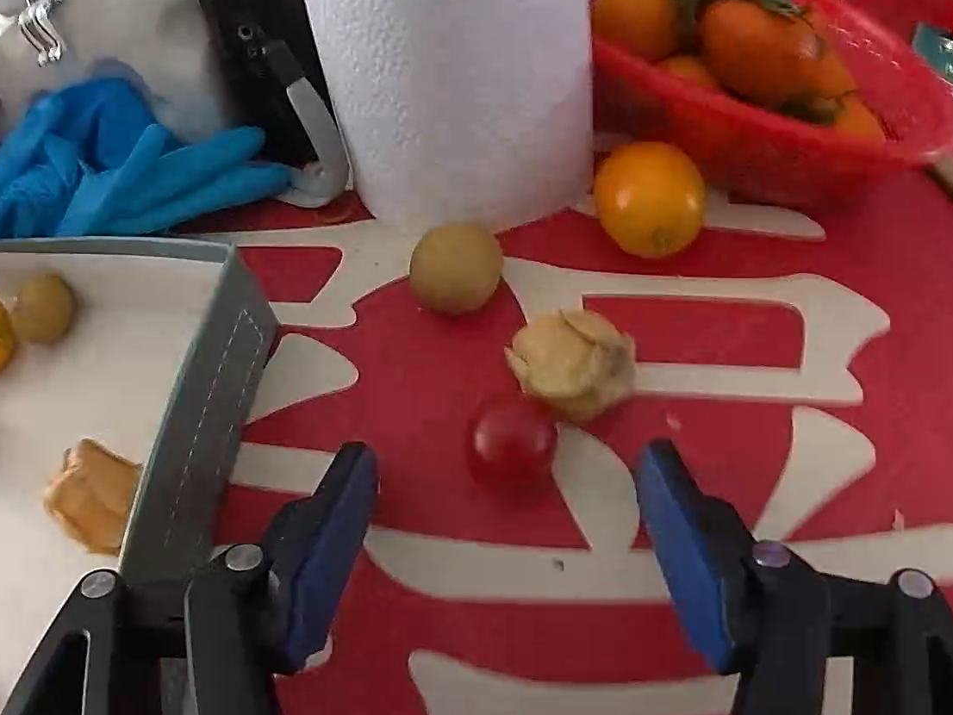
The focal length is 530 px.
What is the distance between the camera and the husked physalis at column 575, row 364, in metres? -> Around 0.12 m
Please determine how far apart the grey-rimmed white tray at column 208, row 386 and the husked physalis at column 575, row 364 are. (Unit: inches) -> Around 3 in
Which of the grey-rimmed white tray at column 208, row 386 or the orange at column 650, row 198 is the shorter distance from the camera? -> The grey-rimmed white tray
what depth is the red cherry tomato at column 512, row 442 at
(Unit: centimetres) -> Around 11 cm
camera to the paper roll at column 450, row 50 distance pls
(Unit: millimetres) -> Around 115 mm
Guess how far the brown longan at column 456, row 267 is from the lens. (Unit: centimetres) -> Around 14 cm
